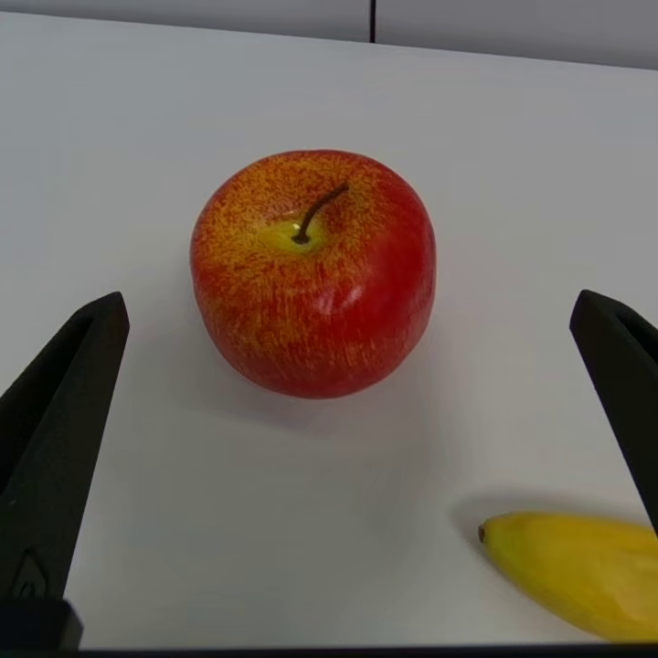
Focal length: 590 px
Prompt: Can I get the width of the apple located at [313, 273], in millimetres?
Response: 75 millimetres

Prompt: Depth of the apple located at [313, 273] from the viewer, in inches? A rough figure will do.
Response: 7 inches

